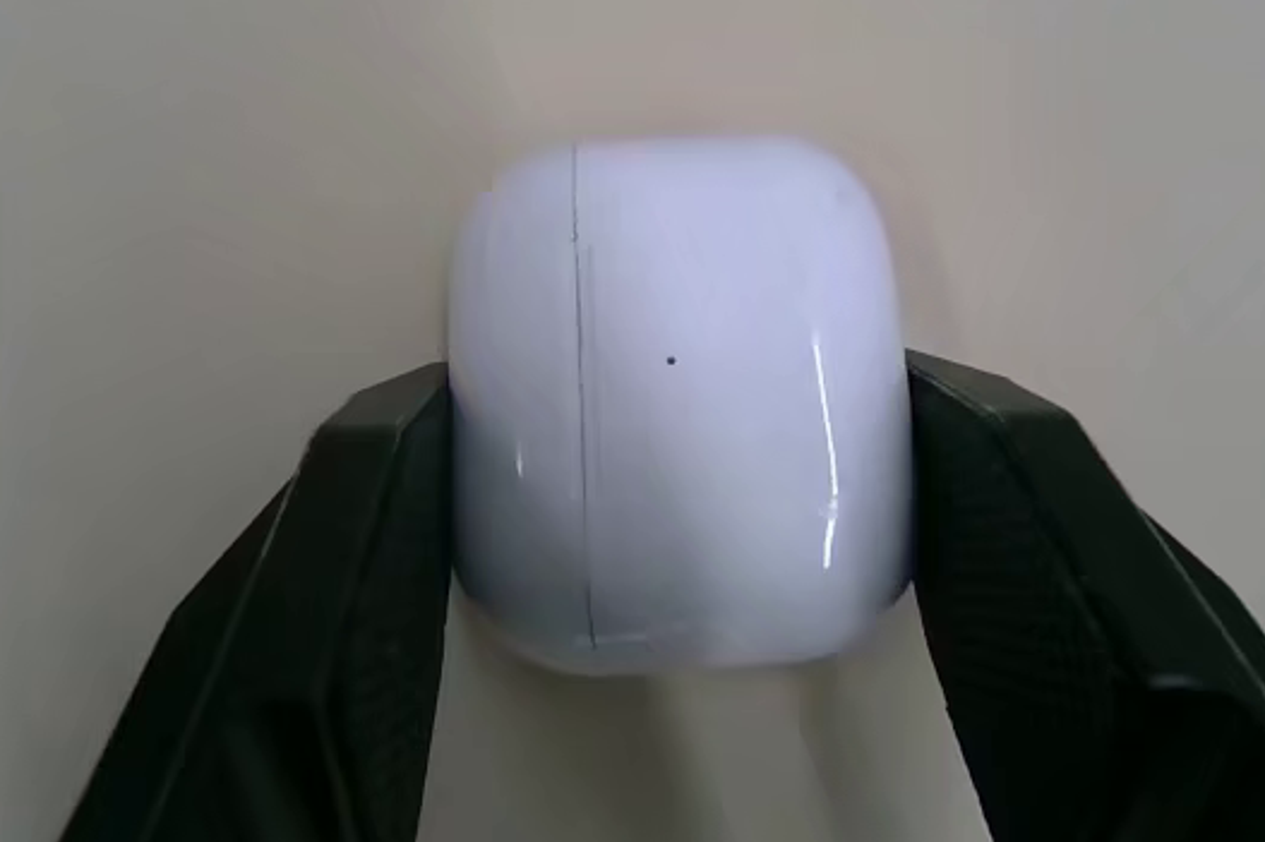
Operator: Estimate the small white earbud case's real width, not how big it looks in the image. Tell me briefly.
Robot: Maybe 0.041 meters.
Operator: Along the viewing direction, how far away is the small white earbud case? Tell me briefly.
Robot: That's 0.081 meters.
